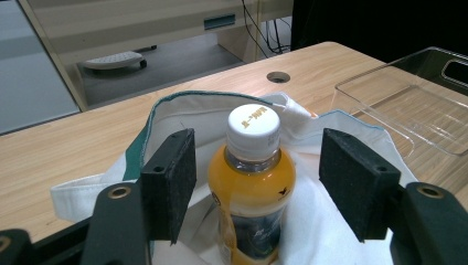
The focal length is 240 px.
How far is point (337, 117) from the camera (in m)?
0.228
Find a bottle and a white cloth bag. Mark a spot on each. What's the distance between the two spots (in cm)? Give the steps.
Bottle: pixel (251, 169), depth ≈ 14.0 cm
White cloth bag: pixel (319, 241), depth ≈ 20.6 cm
Gap in the image plane ≈ 9.7 cm
Depth gap = 20.6 − 14.0 = 6.6 cm
Total distance = √(gap in the image plane² + depth gap²) = √(9.7² + 6.6²) = 11.7 cm
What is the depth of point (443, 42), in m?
1.103
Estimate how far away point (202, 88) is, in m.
0.476
